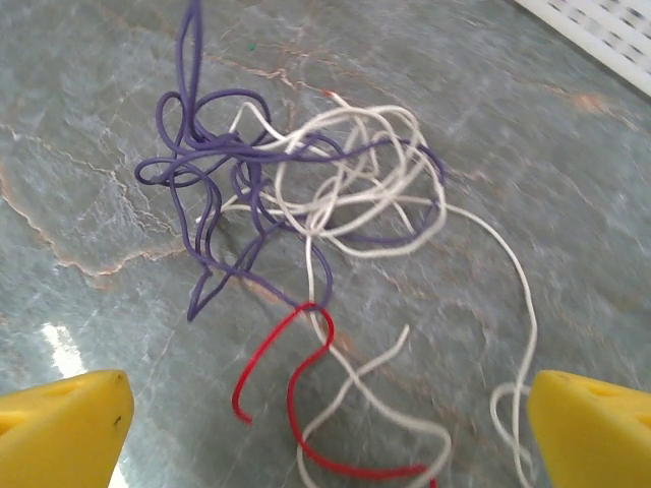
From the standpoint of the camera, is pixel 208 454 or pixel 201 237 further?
pixel 201 237

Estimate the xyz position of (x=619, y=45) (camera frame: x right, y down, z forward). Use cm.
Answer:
(13.1, -8.8, 17.7)

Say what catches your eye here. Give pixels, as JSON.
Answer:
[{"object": "cables", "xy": [306, 192]}]

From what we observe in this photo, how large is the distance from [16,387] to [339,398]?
0.379ft

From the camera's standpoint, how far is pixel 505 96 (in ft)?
0.632

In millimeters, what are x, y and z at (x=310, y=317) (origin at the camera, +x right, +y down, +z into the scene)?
(-7, 30, 153)

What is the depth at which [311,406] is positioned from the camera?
0.143 meters

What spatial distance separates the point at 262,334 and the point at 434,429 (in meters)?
0.071

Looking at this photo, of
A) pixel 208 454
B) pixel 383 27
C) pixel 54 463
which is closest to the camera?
pixel 54 463

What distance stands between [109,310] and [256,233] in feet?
0.208

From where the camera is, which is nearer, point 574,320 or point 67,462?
point 67,462

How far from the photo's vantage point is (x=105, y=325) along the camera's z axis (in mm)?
150

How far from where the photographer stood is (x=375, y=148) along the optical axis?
0.590 feet

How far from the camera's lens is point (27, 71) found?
189mm

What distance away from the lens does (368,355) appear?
14.9cm

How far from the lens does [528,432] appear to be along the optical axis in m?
0.142

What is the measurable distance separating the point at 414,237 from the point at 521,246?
0.045 m

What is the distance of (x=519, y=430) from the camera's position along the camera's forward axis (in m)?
0.142
